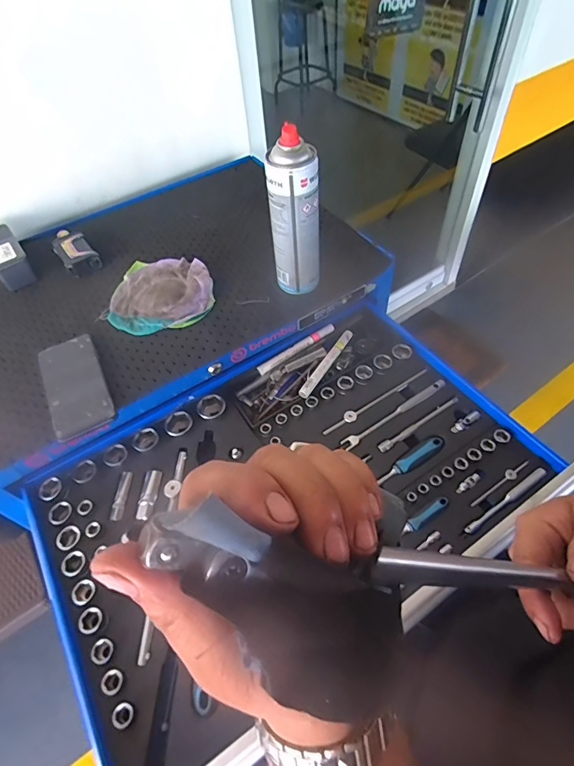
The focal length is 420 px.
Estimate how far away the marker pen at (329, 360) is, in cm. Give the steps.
Edge pixels: (350, 331), (300, 397)
Actual span across the line of sight ≈ 12.9 cm
Span in the image = √((350 − 300)² + (397 − 331)²) = 83 px
Distance = focal length × actual span / span in the image = 420 × 12.9 / 83 = 65.3 cm
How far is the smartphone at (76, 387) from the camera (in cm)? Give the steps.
Edge pixels: (59, 344), (87, 432)
Actual span across the line of sight ≈ 12.5 cm
Span in the image = √((87 − 59)² + (432 − 344)²) = 92 px
Distance = focal length × actual span / span in the image = 420 × 12.5 / 92 = 57.1 cm
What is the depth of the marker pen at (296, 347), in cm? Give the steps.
Edge pixels: (258, 372), (333, 326)
Actual span across the line of sight ≈ 14.1 cm
Span in the image = √((333 − 258)² + (372 − 326)²) = 88 px
Distance = focal length × actual span / span in the image = 420 × 14.1 / 88 = 67.3 cm
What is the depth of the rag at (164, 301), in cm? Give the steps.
Edge pixels: (102, 315), (213, 307)
Actual span across the line of sight ≈ 17.4 cm
Span in the image = √((213 − 102)² + (315 − 307)²) = 111 px
Distance = focal length × actual span / span in the image = 420 × 17.4 / 111 = 65.8 cm
